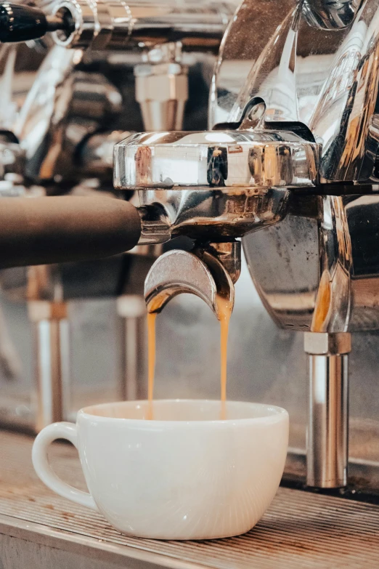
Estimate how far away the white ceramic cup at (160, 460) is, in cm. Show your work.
Edge pixels: (33, 468), (284, 468)
Physical span ~ 11.2 cm
Span in pixels = 284 - 33 = 251 px
Focal length ~ 1560 px
Distance from the camera = focal length * physical span / span in pixels = 1560 * 11.2 / 251 = 69.6 cm
